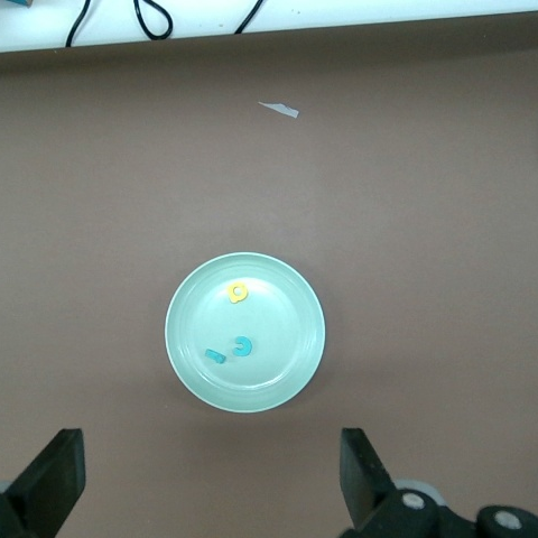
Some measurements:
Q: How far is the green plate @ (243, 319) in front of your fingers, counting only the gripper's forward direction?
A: About 15.4 inches, forward only.
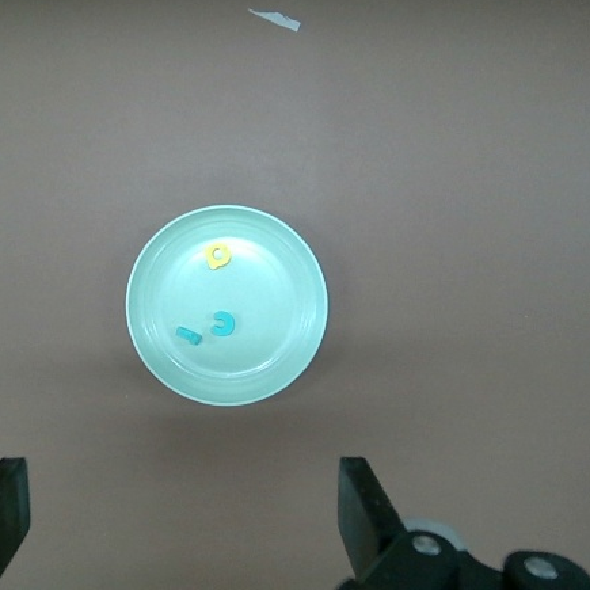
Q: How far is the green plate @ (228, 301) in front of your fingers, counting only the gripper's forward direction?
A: About 14.6 inches, forward only.
